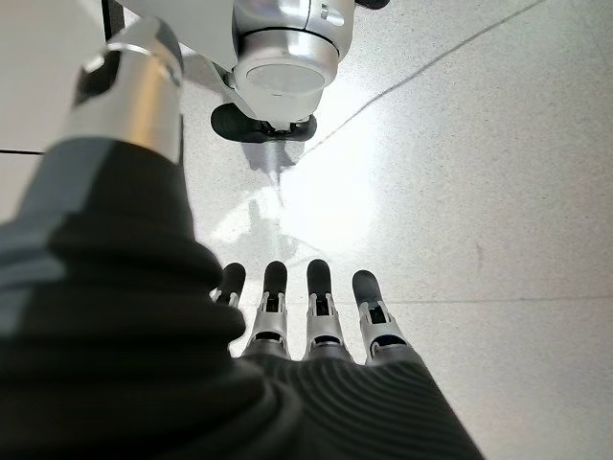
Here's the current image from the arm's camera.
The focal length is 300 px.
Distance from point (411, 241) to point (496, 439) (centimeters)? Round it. From point (496, 439) to point (411, 241) it is 42 cm.
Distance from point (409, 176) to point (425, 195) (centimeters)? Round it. From point (425, 195) to point (409, 176) it is 5 cm.
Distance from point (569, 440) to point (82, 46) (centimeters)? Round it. From point (82, 46) to point (569, 440) it is 111 cm.
